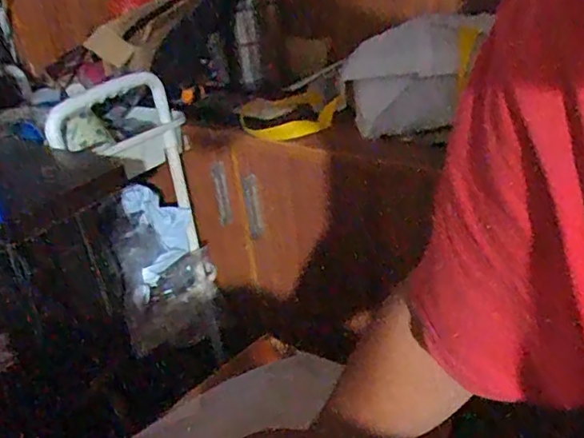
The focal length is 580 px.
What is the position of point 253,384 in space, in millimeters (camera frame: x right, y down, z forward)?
(-48, 206, 727)

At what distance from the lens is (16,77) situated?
106.3cm

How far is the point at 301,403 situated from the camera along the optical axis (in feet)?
2.425

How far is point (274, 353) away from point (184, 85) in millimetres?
466

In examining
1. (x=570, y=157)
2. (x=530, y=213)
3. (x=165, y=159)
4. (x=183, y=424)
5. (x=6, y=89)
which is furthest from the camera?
(x=6, y=89)

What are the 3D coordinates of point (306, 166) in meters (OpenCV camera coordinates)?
(0.021, -0.075, 0.832)

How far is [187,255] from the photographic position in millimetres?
932

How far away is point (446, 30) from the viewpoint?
0.716 meters

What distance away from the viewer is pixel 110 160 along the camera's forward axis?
32.47 inches

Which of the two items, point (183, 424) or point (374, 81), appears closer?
point (183, 424)

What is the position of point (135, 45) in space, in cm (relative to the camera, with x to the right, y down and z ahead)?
(-27.9, -31.1, 104.0)

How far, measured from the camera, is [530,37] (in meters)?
0.231

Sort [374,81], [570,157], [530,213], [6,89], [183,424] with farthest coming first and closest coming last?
1. [6,89]
2. [374,81]
3. [183,424]
4. [530,213]
5. [570,157]

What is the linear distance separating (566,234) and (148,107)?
0.870 meters

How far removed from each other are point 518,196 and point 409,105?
1.662ft

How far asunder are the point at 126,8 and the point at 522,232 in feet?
3.277

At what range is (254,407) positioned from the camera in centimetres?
72.4

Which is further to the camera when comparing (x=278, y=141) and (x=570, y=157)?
(x=278, y=141)

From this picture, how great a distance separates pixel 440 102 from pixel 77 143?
0.483 meters

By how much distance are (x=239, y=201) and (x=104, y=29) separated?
15.77 inches

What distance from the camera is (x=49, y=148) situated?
0.759m

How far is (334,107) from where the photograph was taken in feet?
2.629

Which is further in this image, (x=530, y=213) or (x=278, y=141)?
(x=278, y=141)
